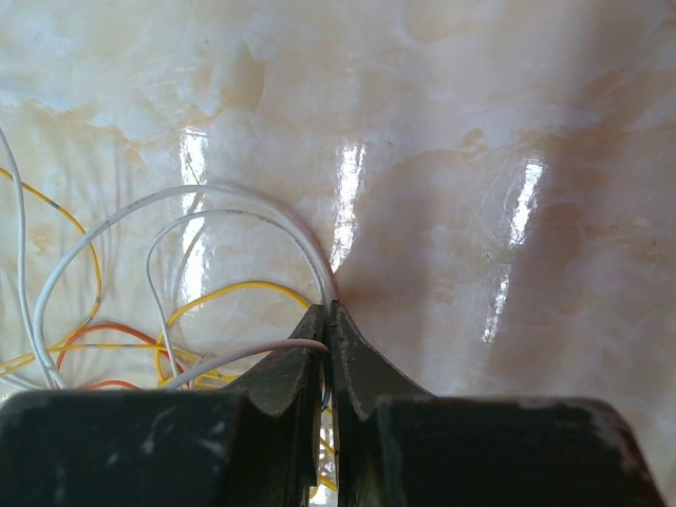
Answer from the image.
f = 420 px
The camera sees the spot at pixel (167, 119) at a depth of 15 centimetres.
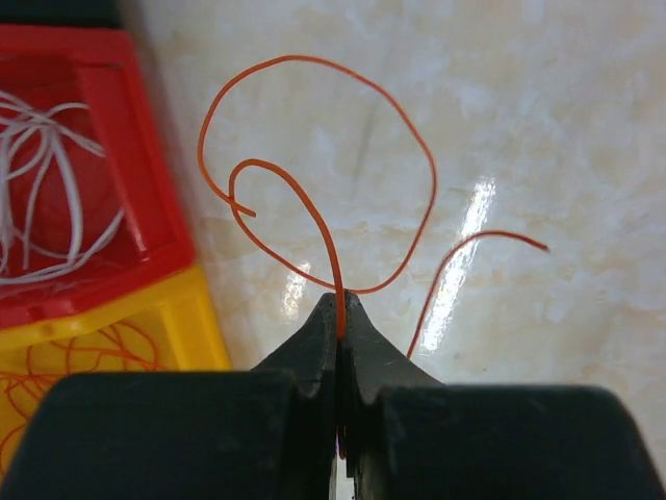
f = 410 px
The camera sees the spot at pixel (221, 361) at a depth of 24 centimetres.
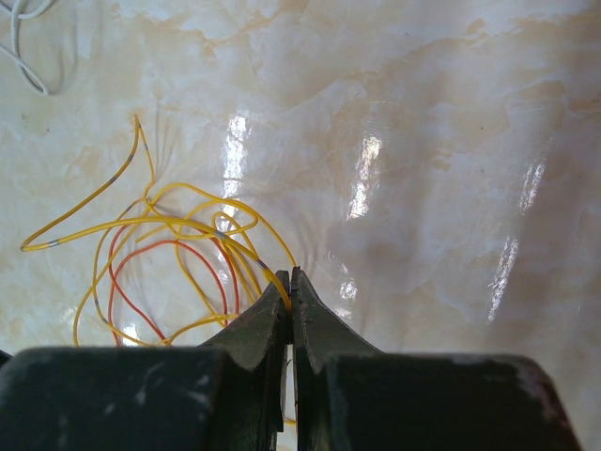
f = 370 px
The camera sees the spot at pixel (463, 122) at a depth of 15 centimetres.
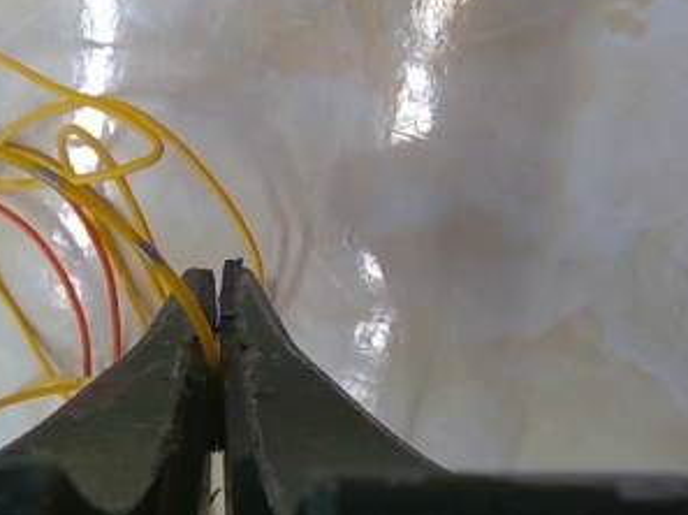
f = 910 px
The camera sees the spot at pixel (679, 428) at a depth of 18 centimetres.
